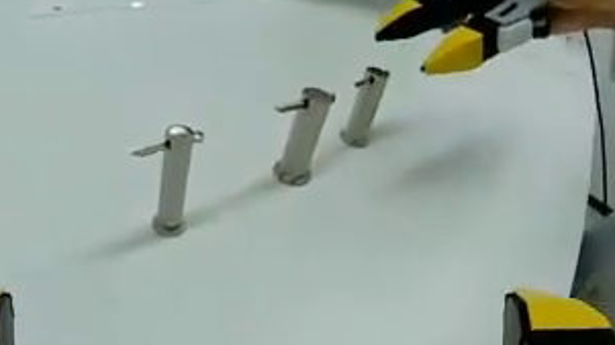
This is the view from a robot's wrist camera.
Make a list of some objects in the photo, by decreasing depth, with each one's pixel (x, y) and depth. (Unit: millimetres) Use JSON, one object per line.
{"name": "silver metal cylinder", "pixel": [370, 88], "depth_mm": 330}
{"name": "silver metal cylinder", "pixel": [311, 111], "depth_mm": 266}
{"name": "silver metal cylinder", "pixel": [176, 148], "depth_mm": 199}

